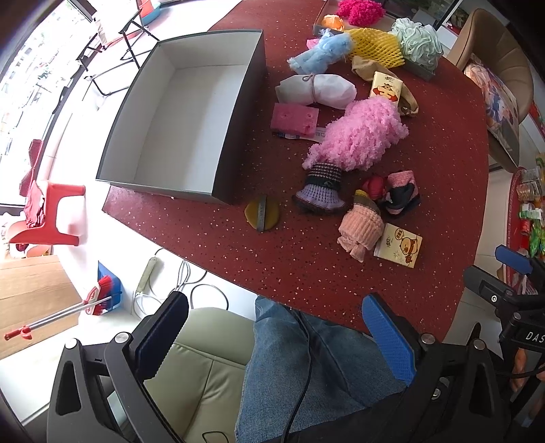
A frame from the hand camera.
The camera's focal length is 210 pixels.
**depth from camera for the point at (x=143, y=221)**
12 inches

**Depth reading at the point at (x=213, y=76)?**
12 inches

**distance camera the point at (x=329, y=87)**
10 inches

